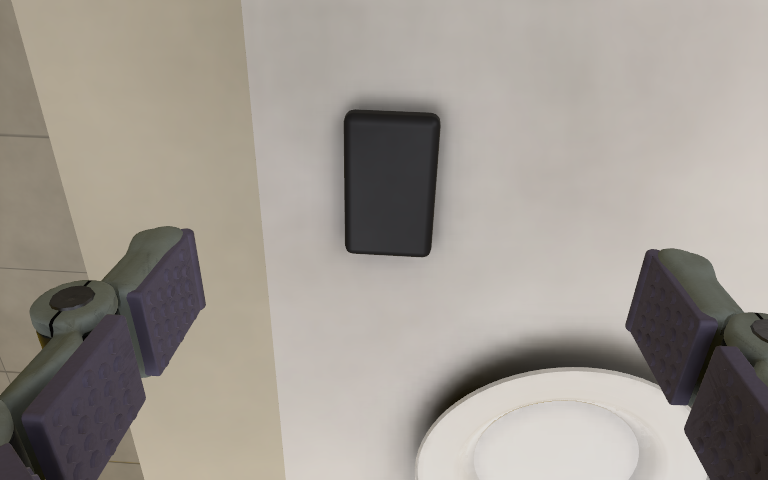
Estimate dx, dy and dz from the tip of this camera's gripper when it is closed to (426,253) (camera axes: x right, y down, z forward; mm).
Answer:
(7, -4, 55)

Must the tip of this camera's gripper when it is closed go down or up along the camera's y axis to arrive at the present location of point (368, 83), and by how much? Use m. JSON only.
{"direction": "up", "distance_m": 0.057}

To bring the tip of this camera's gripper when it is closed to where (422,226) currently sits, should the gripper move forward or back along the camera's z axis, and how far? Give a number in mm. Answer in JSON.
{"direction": "forward", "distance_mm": 50}

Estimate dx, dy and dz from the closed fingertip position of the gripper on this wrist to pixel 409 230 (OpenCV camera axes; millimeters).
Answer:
(1, -12, 51)

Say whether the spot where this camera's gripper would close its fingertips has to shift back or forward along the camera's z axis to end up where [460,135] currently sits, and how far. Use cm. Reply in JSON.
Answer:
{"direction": "forward", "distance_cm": 4.3}

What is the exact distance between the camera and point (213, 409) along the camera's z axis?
0.822 feet

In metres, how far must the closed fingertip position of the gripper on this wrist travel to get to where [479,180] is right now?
0.063

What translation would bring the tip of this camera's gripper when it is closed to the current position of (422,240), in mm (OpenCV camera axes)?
(6, -9, 52)

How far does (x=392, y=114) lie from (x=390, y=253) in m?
0.048

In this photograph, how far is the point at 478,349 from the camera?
0.737 feet

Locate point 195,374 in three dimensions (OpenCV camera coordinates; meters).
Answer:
(-0.080, 0.057, 0.241)

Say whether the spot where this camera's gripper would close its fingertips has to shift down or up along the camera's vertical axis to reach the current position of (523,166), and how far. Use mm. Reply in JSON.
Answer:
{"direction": "up", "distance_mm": 33}

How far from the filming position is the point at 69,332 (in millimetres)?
102

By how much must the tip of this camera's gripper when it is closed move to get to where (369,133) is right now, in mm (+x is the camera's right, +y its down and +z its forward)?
(-12, -42, 35)

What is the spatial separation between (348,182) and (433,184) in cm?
2.7

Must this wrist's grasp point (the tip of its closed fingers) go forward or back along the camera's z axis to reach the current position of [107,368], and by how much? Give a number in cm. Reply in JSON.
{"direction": "back", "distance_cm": 3.9}

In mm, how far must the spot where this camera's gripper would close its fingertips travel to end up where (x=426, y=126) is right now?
55

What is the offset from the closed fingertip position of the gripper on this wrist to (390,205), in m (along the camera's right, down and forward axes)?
(-0.005, -0.020, 0.047)

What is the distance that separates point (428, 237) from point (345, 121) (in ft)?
0.156

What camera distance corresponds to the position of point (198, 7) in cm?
16.8
